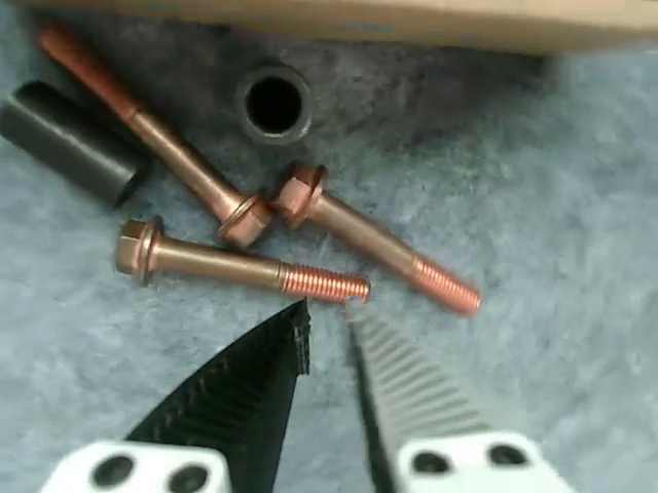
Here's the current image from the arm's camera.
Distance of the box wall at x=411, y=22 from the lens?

Approximately 0.092 metres.

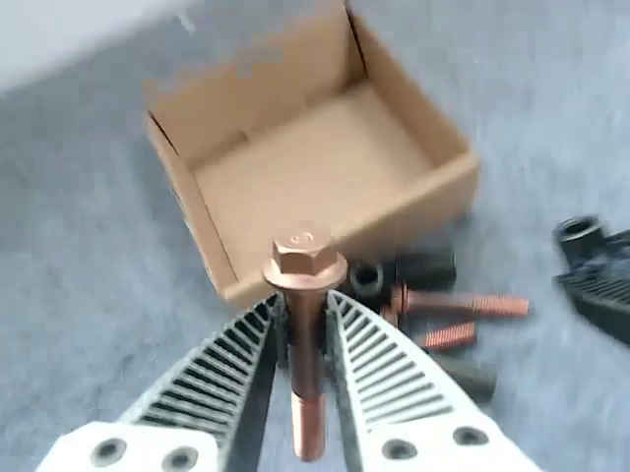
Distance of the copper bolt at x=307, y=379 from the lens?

Approximately 0.130 metres.

